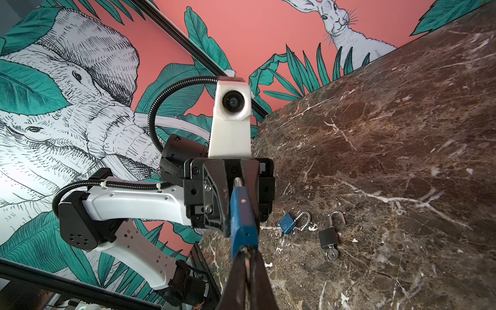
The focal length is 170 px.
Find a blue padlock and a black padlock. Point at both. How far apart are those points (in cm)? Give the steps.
Blue padlock: at (286, 223), depth ~ 40.3 cm
Black padlock: at (328, 236), depth ~ 30.8 cm
Gap across the image ~ 5.2 cm
Depth gap = 40.3 - 30.8 = 9.5 cm
Distance = sqrt(gap across the image**2 + depth gap**2) = sqrt(5.2**2 + 9.5**2) = 10.8 cm
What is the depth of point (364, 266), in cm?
25.4
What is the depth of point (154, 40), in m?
0.778
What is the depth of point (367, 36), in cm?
47.6
